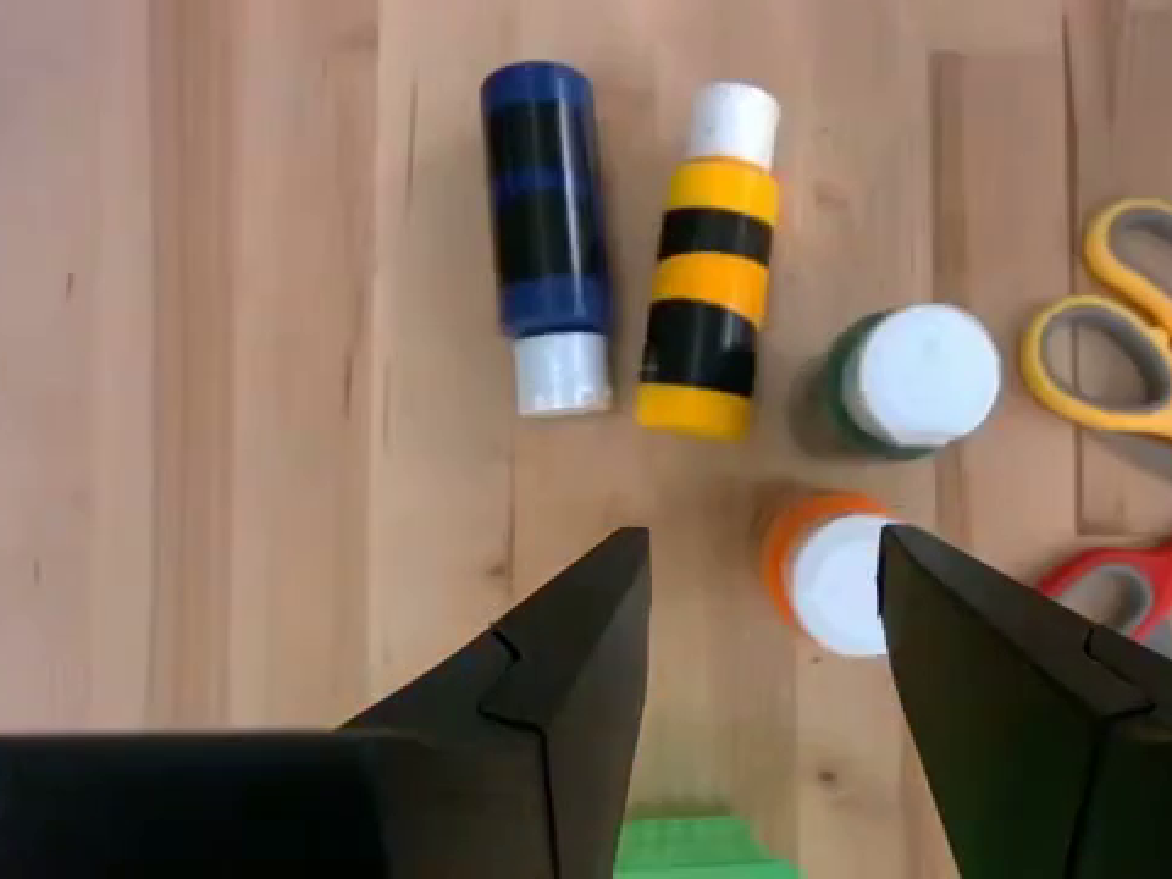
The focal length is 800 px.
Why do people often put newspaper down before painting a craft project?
It catches drips and spills so the surface underneath stays clean.

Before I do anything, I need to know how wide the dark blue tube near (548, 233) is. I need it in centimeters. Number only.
3.1

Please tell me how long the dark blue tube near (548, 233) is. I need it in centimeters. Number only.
9.9

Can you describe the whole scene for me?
A robot gripper with two dark fingers hovers over a light wooden surface. Two white-capped bottles, one blue and black and one yellow and black, lie on their sides, while a green one and an orange one stand upright nearby. Yellow and red scissor handles show at the right edge, and part of a bright green object is visible at the bottom.

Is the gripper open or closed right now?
The gripper is open, with a wide gap between its two dark fingers.

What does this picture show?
It shows a gripper's view of a wooden surface with several colourful white-capped bottles and two pairs of scissors.

